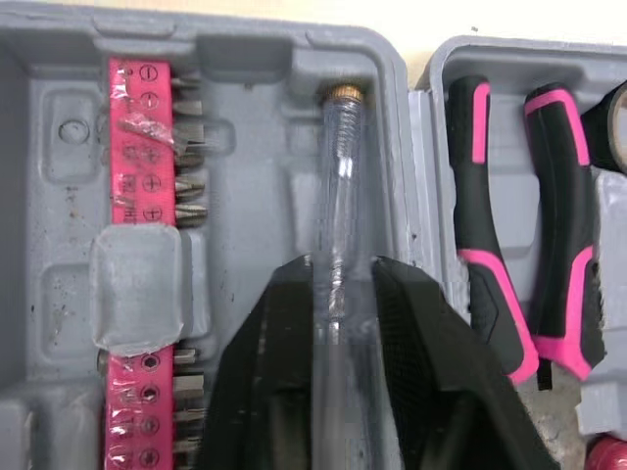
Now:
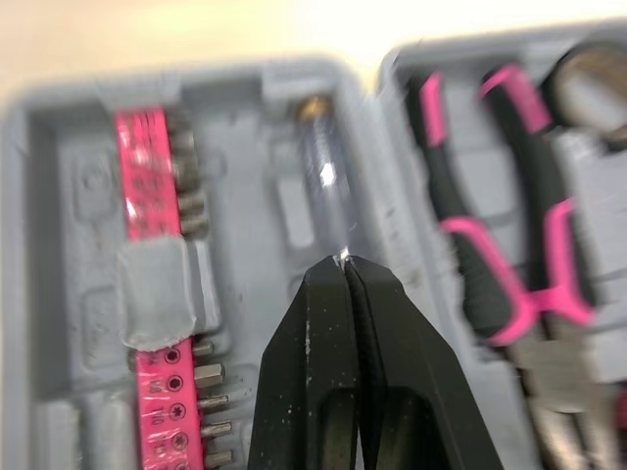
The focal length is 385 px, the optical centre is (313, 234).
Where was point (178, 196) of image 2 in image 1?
[176, 173]
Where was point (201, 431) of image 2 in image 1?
[174, 447]
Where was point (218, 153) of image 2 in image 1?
[228, 125]
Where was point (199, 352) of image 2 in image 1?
[181, 359]
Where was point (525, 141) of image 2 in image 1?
[562, 173]
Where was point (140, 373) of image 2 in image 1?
[111, 379]
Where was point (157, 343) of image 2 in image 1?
[134, 347]
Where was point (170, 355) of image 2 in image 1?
[148, 362]
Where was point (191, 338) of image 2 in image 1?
[174, 344]
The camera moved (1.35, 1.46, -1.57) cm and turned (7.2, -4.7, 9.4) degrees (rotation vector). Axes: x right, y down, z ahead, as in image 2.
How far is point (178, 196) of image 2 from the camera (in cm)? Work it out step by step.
Match in image 1: (176, 173)
Lens distortion: small
Corrected for the turn = (176, 173) rotated by (-7.2, 4.7, -9.4) degrees = (208, 242)
Disparity in y = 242 - 196 = 46 px
Pixels from centre = 242 - 234 = 8 px
Depth = (focal length · move down - pixels from centre · move ahead) / disparity = (385 · 1.46 - 8 · (-1.57)) / 46 = (562.1 - (-12.56)) / 46 = 574.66 / 46 = 12.5 cm
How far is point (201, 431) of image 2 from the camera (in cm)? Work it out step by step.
Match in image 1: (174, 447)
Lens distortion: small
Corrected for the turn = (174, 447) rotated by (-7.2, 4.7, -9.4) degrees = (241, 528)
Disparity in y = 528 - 431 = 97 px
Pixels from centre = 528 - 234 = 294 px
Depth = (focal length · move down - pixels from centre · move ahead) / disparity = (385 · 1.46 - 294 · (-1.57)) / 97 = (562.1 - (-461.58)) / 97 = 1023.68 / 97 = 10.6 cm
